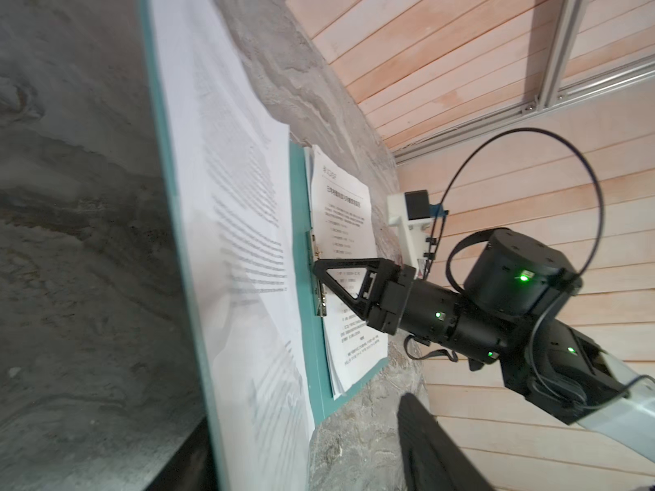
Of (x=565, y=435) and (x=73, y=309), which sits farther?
(x=565, y=435)

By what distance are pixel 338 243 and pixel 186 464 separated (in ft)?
1.134

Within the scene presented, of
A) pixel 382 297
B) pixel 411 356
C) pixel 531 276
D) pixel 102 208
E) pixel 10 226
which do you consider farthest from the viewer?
pixel 411 356

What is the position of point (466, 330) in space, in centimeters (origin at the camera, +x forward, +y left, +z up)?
(27.3, -13.6, -7.8)

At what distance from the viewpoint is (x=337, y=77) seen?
53.1 cm

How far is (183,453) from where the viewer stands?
6.6cm

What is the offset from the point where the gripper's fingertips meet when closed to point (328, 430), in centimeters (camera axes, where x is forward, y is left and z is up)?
(21.4, -0.6, -14.3)

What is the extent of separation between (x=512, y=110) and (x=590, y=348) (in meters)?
0.683

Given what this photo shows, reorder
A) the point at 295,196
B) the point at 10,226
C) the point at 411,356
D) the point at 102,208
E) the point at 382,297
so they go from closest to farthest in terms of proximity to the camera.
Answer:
the point at 10,226
the point at 102,208
the point at 382,297
the point at 295,196
the point at 411,356

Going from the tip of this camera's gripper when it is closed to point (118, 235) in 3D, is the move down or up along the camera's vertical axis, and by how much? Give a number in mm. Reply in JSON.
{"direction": "up", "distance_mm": 59}

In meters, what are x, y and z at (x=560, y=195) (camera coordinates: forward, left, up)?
(0.713, -0.578, 0.115)

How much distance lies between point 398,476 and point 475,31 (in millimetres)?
758

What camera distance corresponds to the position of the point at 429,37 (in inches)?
20.95

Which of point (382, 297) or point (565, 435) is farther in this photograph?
point (565, 435)

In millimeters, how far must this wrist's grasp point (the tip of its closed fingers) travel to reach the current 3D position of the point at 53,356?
129

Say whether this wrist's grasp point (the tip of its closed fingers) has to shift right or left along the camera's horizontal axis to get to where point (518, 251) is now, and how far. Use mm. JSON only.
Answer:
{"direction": "right", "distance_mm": 161}

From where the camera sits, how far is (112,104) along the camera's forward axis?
0.167 meters

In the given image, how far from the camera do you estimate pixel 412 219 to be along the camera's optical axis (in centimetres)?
30.1

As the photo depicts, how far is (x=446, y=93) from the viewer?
681 mm

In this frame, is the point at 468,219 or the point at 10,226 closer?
the point at 10,226

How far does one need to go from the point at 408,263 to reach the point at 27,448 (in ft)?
0.954

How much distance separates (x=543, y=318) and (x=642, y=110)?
74.9 centimetres

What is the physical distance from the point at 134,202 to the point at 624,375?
0.421 m

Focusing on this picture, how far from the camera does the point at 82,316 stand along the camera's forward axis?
0.135 metres

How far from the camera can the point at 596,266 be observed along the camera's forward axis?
666mm

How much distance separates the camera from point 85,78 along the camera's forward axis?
0.516 feet

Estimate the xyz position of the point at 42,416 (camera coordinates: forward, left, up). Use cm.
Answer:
(11.6, 12.9, -7.2)
